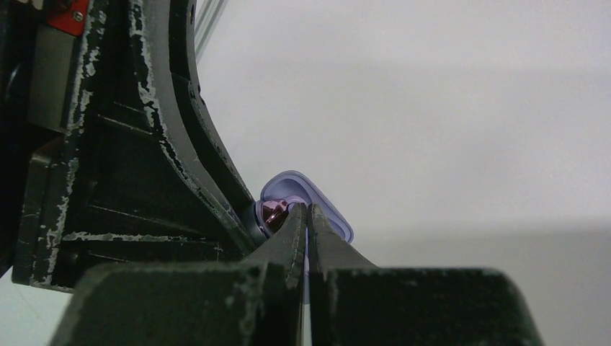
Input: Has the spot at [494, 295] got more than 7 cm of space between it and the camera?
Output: No
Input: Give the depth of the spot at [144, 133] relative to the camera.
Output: ~9.1 cm
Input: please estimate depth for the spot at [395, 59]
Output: ~55.2 cm
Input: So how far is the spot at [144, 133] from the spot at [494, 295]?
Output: ~9.3 cm
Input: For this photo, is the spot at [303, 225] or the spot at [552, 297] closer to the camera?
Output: The spot at [303, 225]
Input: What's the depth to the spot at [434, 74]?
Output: ~52.8 cm
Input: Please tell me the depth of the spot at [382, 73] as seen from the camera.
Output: ~56.2 cm
